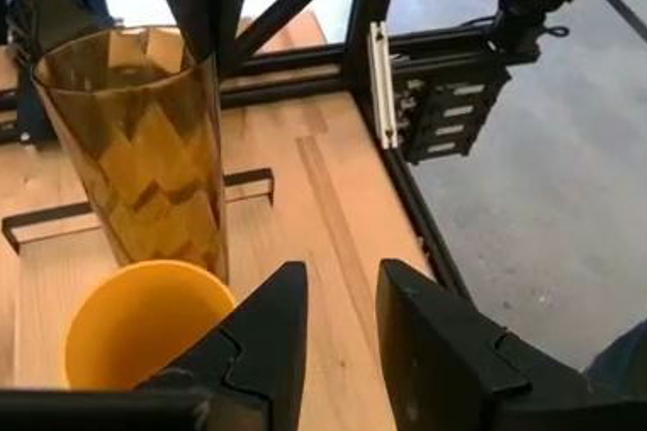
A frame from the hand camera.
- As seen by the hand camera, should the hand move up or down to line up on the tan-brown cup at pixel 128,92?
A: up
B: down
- A
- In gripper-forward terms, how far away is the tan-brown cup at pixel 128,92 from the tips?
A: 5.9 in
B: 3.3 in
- A
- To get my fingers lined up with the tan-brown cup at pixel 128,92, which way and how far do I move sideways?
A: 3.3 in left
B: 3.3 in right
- A
